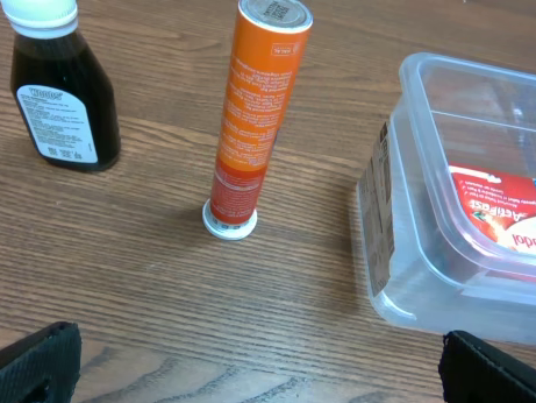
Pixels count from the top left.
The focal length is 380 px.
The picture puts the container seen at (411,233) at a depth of 0.172 m.
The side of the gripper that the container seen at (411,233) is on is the right.
